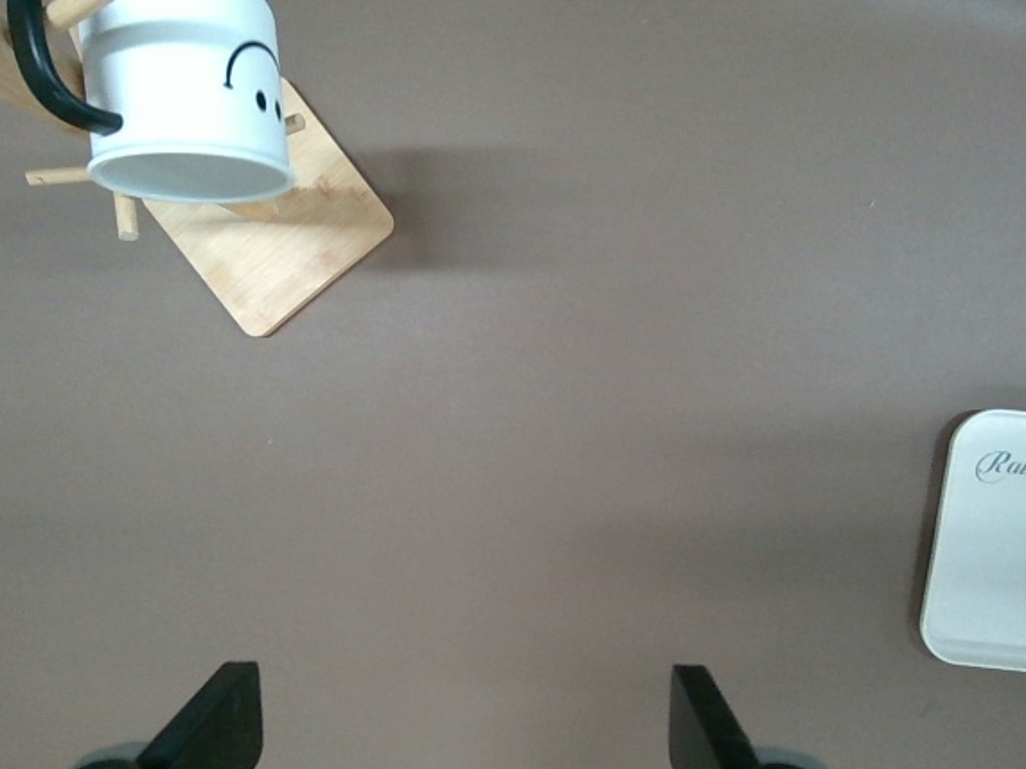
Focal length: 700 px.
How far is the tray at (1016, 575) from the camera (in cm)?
60.5
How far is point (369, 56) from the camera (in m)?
0.57
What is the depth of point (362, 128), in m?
0.58
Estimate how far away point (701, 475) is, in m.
0.60
